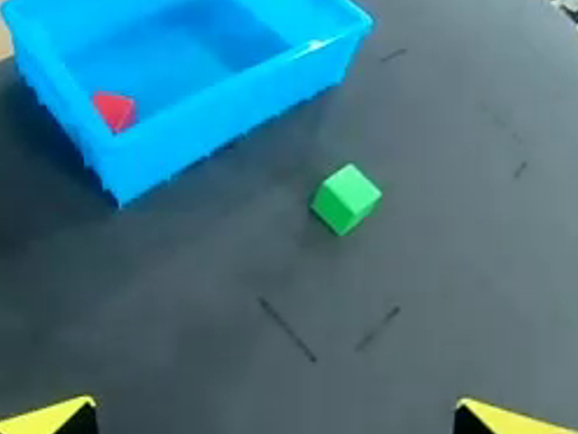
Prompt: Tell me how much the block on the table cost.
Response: Can't tell from the photo.

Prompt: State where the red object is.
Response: The red object is inside the blue bin.

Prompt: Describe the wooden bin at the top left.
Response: It's blue and looks plastic, not wooden.

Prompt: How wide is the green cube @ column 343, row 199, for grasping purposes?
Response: I'd put it at 0.041 m.

